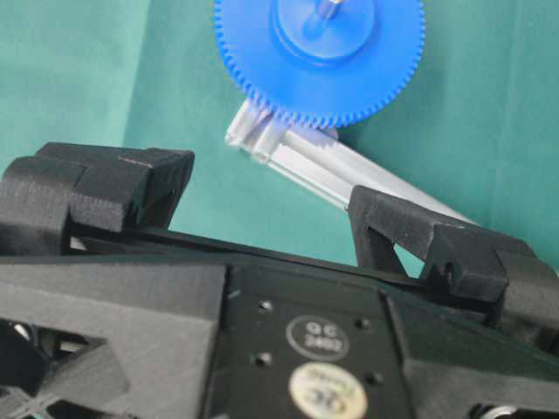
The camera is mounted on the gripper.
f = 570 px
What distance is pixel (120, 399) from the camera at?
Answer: about 3.6 inches
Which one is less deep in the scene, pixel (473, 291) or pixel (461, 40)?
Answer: pixel (473, 291)
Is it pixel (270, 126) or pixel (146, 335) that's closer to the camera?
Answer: pixel (146, 335)
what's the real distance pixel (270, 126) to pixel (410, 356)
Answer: about 10.0 inches
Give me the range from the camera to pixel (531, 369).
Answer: about 3.7 inches
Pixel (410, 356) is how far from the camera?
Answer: about 3.5 inches
